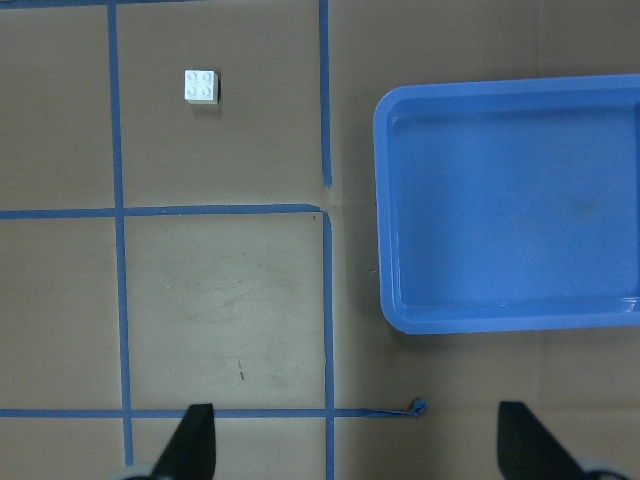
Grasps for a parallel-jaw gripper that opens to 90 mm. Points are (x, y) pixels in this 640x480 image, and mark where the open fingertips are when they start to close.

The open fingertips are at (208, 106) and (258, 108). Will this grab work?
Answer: No

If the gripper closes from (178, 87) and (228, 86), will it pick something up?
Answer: Yes

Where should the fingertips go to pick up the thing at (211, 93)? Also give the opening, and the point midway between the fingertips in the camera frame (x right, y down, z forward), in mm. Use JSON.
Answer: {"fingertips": [[179, 87], [226, 88]], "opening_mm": 54, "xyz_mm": [-137, -171, 522]}

